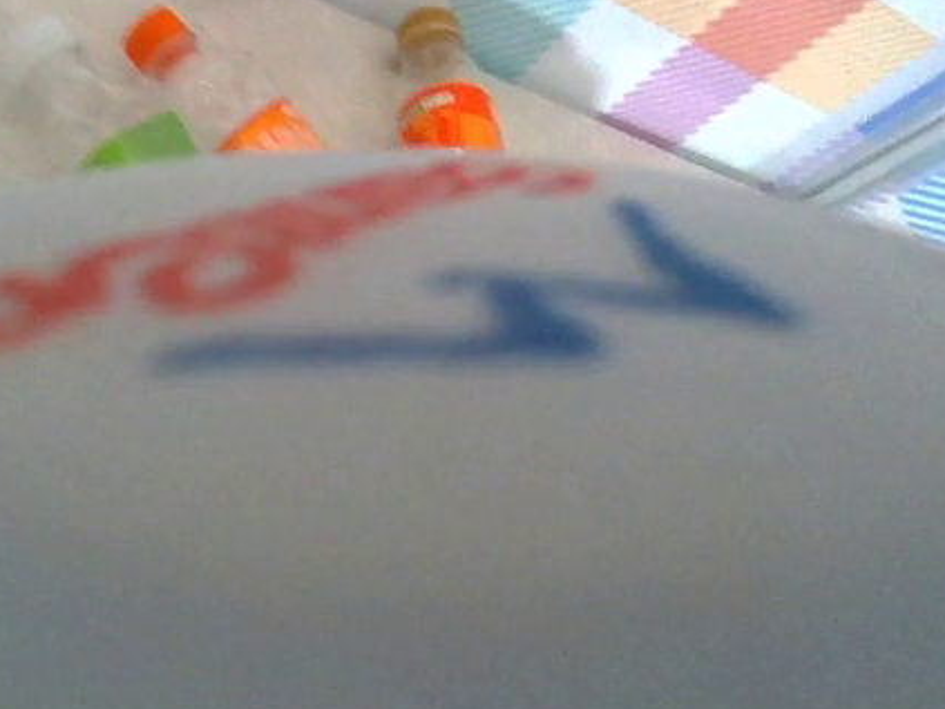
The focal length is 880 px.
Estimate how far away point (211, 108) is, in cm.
39.7
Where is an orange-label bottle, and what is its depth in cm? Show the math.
Location: (450, 112)
Edge pixels: (398, 117), (494, 117)
Span in the image = 494 - 398 = 96 px
Physical span ~ 5.3 cm
Distance = focal length * physical span / span in the image = 880 * 5.3 / 96 = 48.6 cm
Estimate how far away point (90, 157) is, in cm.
34.9
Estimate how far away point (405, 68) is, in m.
0.53
